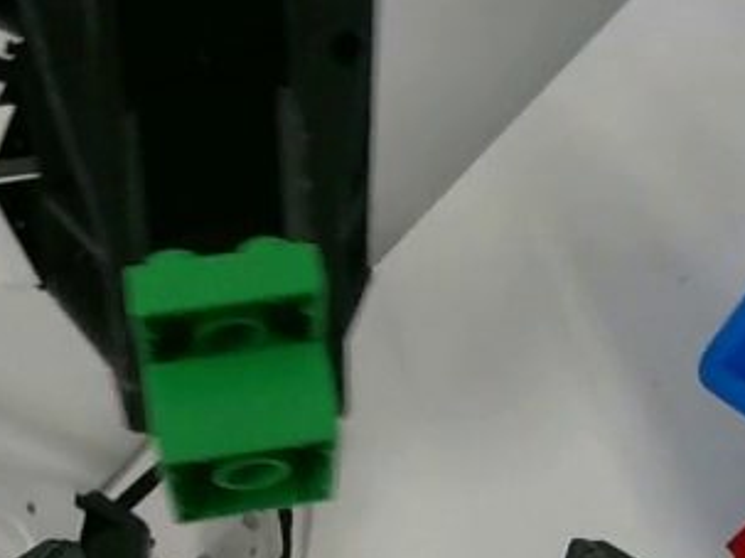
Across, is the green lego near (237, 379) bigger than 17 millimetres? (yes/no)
yes
